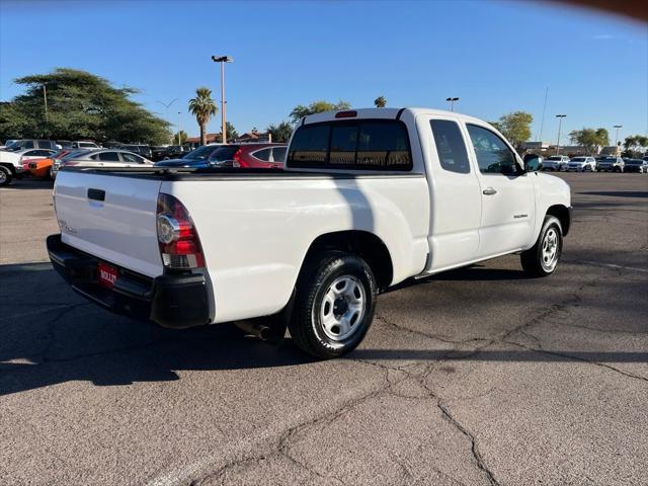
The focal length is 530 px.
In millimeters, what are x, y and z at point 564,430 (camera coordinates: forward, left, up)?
(3045, -1388, -1084)

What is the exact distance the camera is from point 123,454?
9.11 feet

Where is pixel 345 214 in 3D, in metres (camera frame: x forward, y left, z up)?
(3.81, -0.16, 0.21)

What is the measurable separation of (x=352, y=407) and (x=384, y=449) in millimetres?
481

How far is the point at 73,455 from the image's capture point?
9.07 feet

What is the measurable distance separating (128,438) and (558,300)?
4594 millimetres

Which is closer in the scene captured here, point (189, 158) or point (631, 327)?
point (631, 327)

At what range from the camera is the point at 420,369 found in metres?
3.88

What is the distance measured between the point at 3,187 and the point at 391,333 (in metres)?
20.2

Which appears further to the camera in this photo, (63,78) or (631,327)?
(63,78)

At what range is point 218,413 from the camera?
322 centimetres

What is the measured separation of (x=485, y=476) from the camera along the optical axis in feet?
8.61

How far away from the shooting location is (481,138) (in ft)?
17.7

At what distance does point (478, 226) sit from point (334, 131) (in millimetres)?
1731

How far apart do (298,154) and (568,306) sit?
3.29 m

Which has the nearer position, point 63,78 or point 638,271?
point 638,271

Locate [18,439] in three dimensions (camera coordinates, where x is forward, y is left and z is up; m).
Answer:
(2.89, 1.67, -1.08)

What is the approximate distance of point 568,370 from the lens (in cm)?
388

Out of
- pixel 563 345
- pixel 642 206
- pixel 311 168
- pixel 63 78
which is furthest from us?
pixel 63 78

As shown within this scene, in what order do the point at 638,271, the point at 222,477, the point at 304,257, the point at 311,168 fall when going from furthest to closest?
the point at 638,271 → the point at 311,168 → the point at 304,257 → the point at 222,477

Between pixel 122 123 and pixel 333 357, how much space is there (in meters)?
60.1

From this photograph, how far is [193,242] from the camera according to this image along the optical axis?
10.0 ft

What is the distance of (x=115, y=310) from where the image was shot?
347 centimetres
